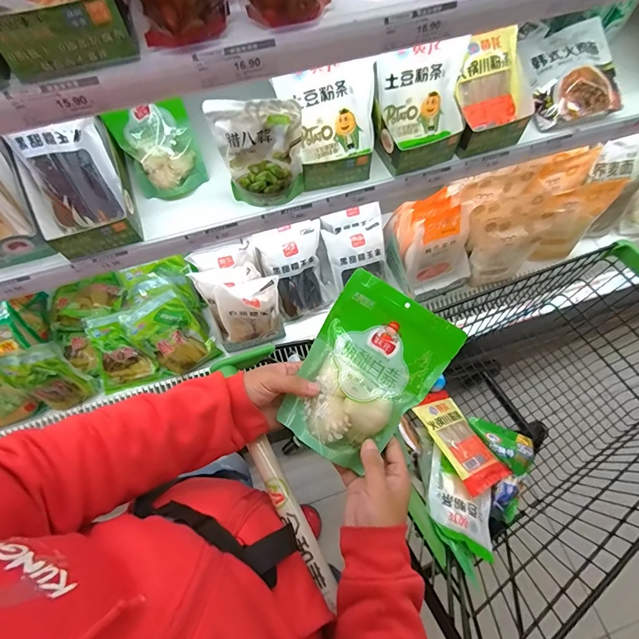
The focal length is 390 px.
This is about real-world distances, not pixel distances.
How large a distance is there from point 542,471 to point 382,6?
3.201ft

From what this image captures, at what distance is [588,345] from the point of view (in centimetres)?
97.0

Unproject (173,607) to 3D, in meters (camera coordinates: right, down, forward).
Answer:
(-0.091, 0.179, 0.243)

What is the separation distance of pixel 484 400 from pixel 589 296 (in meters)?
0.353

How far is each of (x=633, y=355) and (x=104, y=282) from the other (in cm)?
129.0

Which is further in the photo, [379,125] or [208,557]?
[379,125]

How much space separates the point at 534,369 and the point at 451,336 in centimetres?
70.5

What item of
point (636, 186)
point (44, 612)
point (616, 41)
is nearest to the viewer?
point (44, 612)

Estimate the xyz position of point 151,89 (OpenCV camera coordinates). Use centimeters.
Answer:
(-20.3, -27.8, 47.4)

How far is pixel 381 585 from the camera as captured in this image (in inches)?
14.17

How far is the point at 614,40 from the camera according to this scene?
34.74 inches

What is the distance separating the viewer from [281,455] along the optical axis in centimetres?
131.6

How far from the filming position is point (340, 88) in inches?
26.40

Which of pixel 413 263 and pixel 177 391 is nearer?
pixel 177 391

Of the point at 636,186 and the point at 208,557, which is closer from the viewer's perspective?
the point at 208,557

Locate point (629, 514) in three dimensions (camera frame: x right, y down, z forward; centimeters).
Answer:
(48.6, 30.5, 61.3)

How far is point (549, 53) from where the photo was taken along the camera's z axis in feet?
2.616

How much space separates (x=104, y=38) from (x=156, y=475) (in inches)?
18.38

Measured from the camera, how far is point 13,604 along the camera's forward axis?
19.8cm

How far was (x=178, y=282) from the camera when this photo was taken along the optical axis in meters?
0.959

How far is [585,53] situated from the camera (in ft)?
2.612

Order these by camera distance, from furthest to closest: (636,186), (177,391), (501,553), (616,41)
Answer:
(636,186)
(616,41)
(501,553)
(177,391)

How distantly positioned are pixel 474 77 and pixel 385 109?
0.591 feet
